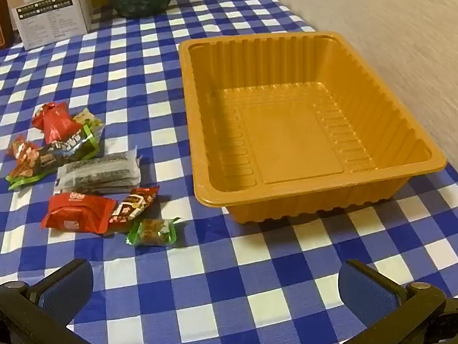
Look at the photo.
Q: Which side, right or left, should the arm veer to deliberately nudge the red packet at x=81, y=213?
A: left
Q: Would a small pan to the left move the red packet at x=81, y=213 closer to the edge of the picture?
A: no
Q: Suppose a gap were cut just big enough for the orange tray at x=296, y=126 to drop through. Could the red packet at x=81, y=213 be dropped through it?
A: yes
